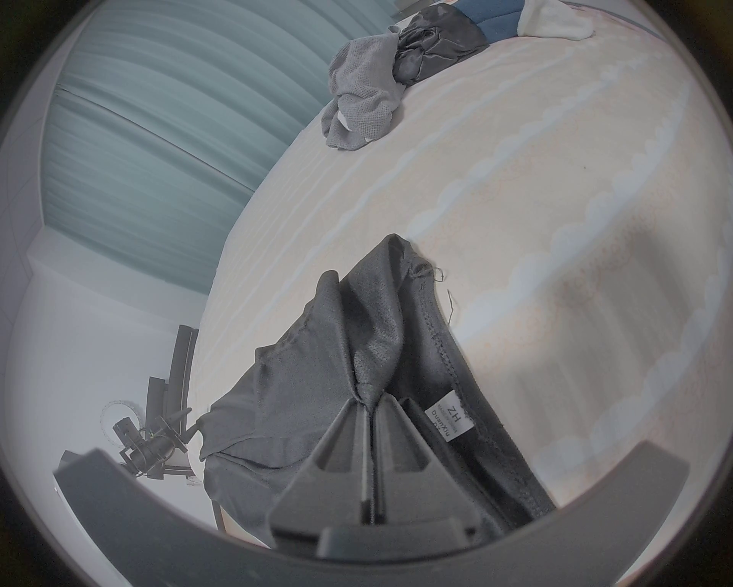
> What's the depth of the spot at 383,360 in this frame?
~9.8 centimeters
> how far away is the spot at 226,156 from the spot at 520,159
~164.9 centimeters
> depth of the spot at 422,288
~11.1 centimeters
